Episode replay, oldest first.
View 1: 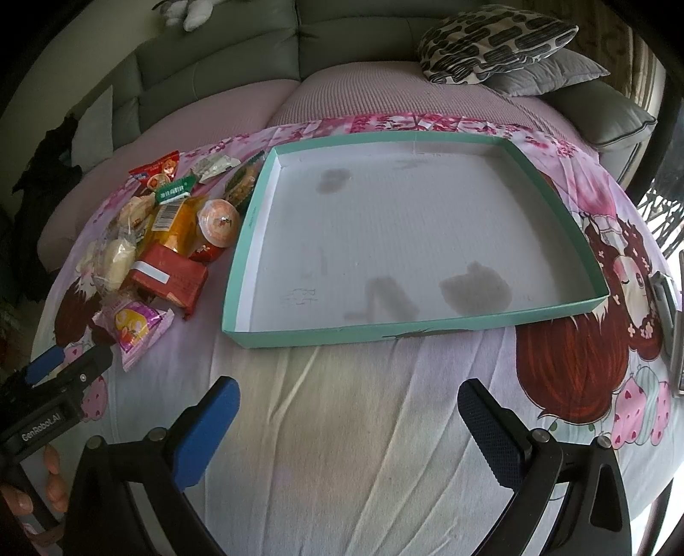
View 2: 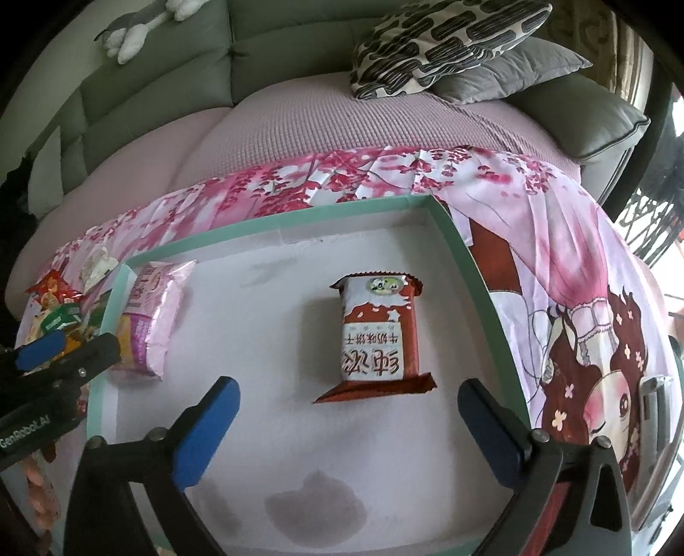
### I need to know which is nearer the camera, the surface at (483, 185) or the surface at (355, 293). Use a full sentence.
When the surface at (483, 185) and the surface at (355, 293) are compared by distance to the camera, the closer is the surface at (355, 293).

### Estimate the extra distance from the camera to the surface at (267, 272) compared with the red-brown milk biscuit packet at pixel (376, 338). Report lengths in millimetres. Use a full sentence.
In this image, the surface at (267, 272) is behind the red-brown milk biscuit packet at pixel (376, 338) by roughly 61 mm.

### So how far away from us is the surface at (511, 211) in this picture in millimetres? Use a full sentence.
The camera sees the surface at (511, 211) at a depth of 211 mm.

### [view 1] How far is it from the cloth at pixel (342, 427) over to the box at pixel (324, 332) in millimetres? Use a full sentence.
A straight line from the cloth at pixel (342, 427) to the box at pixel (324, 332) would be 59 mm long.

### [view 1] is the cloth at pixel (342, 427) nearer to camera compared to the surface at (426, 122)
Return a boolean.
True

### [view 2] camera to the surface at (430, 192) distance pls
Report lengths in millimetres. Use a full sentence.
The estimated depth of the surface at (430, 192) from the camera is 231 mm.

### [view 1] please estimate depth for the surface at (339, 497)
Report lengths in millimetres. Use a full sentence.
The camera is separated from the surface at (339, 497) by 124 mm.

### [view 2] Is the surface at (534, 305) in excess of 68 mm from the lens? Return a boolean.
True

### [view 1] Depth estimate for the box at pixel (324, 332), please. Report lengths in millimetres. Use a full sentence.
The photo places the box at pixel (324, 332) at a depth of 155 mm.

